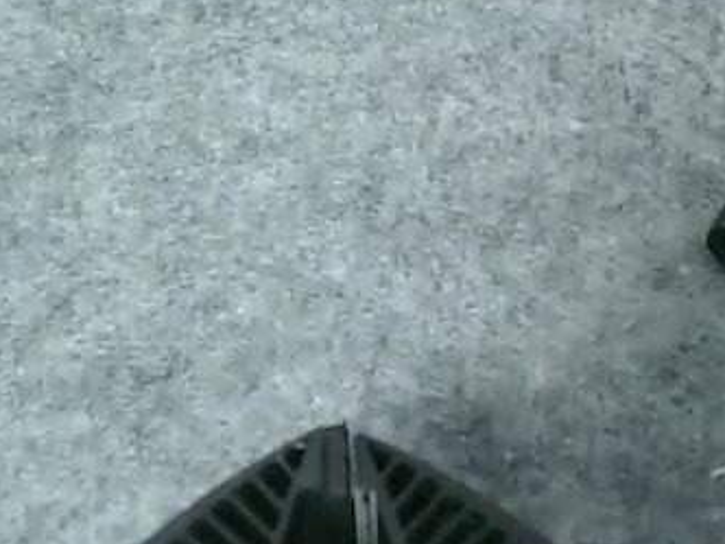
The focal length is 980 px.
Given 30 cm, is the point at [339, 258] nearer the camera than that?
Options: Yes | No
Yes
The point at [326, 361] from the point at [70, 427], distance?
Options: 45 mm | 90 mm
45 mm
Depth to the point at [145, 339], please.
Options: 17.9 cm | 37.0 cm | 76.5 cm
17.9 cm
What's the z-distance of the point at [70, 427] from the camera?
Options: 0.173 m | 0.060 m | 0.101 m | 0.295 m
0.173 m
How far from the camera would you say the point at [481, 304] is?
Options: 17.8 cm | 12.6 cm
17.8 cm
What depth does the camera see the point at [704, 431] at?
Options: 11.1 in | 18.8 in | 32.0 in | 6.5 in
6.5 in
